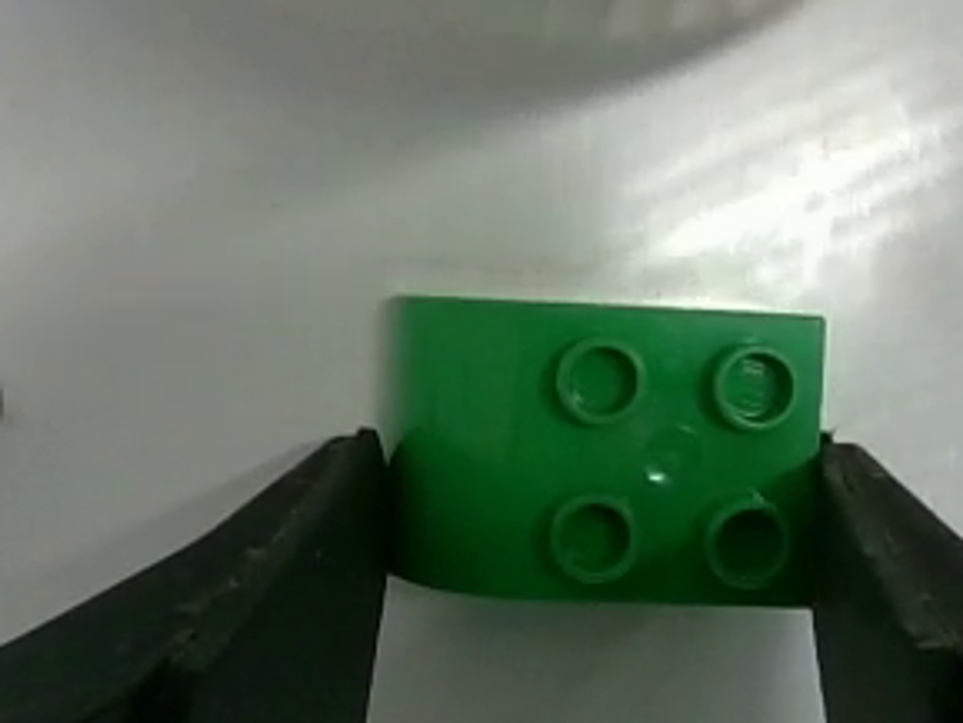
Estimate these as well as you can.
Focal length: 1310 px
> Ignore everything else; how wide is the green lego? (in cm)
3.1 centimetres
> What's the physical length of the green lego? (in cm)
4.5 centimetres
